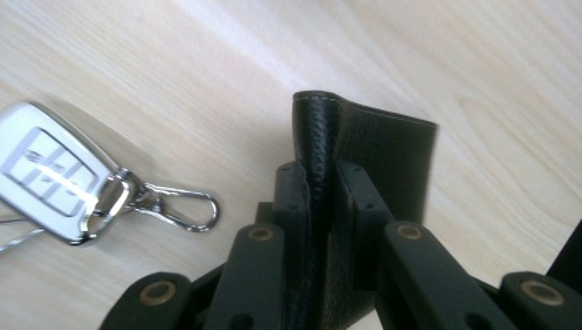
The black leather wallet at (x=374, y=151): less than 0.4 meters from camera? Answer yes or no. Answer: Yes
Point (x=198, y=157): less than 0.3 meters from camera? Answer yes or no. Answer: Yes
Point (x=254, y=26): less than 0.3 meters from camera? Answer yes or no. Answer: Yes
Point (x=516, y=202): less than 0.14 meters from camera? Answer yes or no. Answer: No
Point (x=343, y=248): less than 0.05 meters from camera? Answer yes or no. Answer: No
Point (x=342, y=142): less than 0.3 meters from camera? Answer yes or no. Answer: Yes
